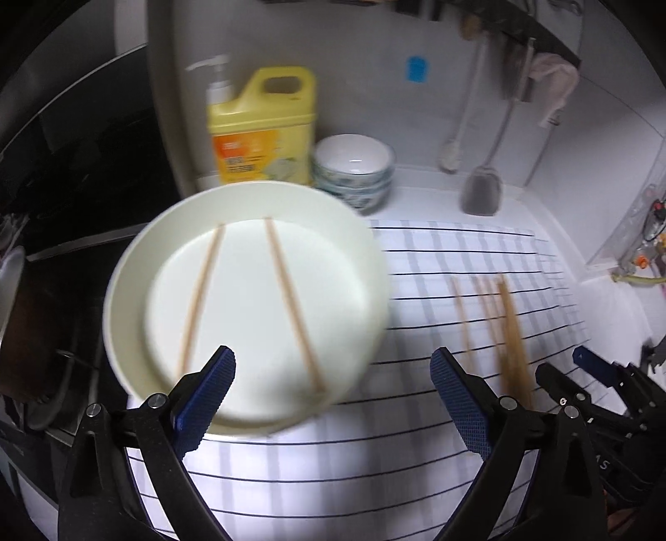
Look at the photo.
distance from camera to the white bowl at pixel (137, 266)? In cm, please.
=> Maybe 23.7 centimeters.
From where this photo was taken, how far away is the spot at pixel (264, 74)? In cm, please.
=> Its depth is about 22.9 centimeters.
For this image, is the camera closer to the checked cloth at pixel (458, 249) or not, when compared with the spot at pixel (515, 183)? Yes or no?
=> Yes.
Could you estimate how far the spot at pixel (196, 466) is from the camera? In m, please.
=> Depth: 0.171 meters.
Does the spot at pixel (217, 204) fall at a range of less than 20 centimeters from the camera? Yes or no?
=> No.
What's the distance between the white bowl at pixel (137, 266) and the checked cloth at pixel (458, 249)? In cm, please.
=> I get 44.7 centimeters.
